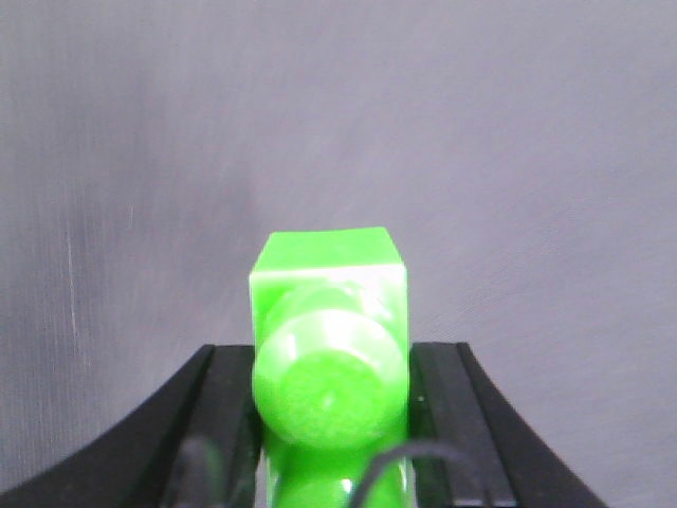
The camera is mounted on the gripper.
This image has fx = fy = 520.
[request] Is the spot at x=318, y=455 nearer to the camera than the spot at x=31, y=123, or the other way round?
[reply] The spot at x=318, y=455.
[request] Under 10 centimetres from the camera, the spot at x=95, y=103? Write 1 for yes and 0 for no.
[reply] 0
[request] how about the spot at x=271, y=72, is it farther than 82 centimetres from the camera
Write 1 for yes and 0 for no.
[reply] 0
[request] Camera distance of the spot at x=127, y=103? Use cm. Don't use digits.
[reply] Thirty-two centimetres.
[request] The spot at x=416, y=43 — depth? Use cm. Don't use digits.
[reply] Thirty-four centimetres.
